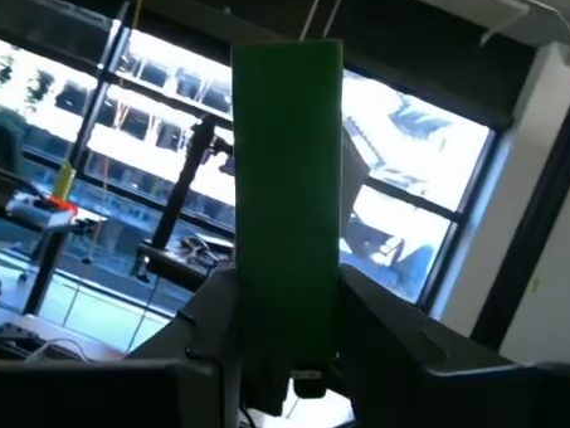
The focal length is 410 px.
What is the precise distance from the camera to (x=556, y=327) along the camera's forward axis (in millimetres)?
3159

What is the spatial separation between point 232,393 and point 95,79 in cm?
364.6

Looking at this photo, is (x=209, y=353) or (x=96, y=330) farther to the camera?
(x=96, y=330)

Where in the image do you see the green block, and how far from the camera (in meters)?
[286, 186], 0.092 meters

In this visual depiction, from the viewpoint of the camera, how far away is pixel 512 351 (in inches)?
124.03

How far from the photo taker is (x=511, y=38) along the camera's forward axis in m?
3.356

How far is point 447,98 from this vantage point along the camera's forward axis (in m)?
3.330

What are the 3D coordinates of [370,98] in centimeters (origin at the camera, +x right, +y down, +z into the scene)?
(69.6, -95.1, 343.4)

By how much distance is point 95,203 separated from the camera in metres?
3.247

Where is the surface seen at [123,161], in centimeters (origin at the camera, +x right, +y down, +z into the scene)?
(-133.8, -43.3, 326.4)

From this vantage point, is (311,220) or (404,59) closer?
(311,220)

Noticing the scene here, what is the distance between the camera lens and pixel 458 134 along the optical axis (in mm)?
3518

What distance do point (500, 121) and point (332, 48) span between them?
3745 millimetres

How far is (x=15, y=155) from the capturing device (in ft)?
8.911

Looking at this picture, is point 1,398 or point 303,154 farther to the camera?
point 303,154

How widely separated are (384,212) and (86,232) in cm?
240.5

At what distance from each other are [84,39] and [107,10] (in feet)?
0.969

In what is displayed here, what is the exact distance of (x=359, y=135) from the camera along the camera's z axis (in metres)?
3.459
